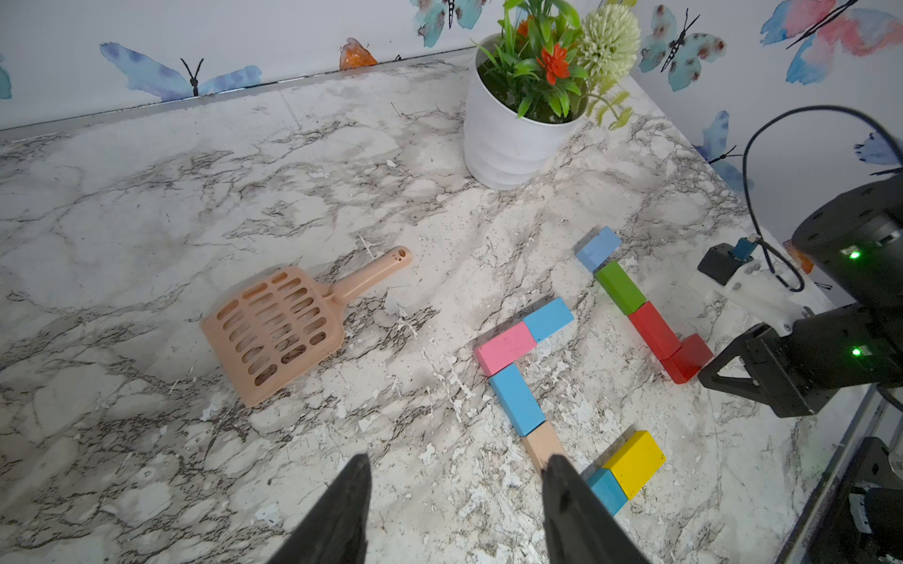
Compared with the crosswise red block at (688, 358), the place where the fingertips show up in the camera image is lower.
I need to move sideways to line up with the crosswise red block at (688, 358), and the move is 269 millimeters to the right.
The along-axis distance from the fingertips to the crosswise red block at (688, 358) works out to 230 millimeters.
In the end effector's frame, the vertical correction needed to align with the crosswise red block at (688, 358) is 147 millimeters down.
